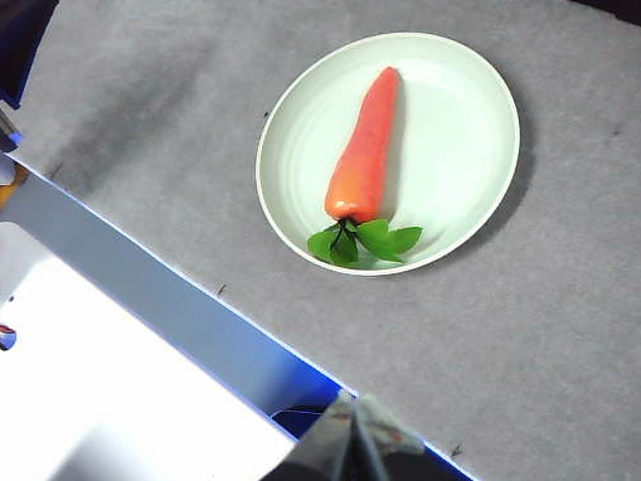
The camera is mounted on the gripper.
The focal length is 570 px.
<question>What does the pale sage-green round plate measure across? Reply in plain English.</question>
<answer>The real-world width of the pale sage-green round plate is close to 19.9 cm.</answer>
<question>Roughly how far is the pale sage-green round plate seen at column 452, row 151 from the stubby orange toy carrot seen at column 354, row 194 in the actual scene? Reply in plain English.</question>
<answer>Taking depth into account, the pale sage-green round plate seen at column 452, row 151 and the stubby orange toy carrot seen at column 354, row 194 are 8.8 cm apart.</answer>
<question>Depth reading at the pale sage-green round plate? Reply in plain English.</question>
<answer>The camera sees the pale sage-green round plate at a depth of 43.1 cm.</answer>
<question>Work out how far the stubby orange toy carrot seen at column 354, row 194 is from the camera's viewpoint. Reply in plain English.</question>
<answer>Along the camera's viewing axis, the stubby orange toy carrot seen at column 354, row 194 is 40.4 cm out.</answer>
